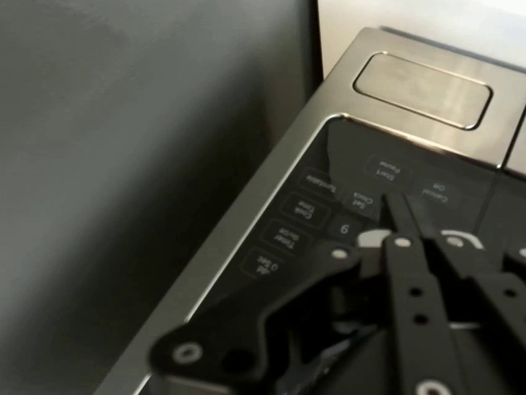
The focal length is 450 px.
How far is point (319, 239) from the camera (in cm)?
18.6
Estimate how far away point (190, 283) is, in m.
0.179
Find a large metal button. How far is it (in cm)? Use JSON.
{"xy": [423, 89], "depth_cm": 22.4}
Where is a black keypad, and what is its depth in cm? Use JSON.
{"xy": [347, 156], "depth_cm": 20.7}
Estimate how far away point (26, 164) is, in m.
0.178
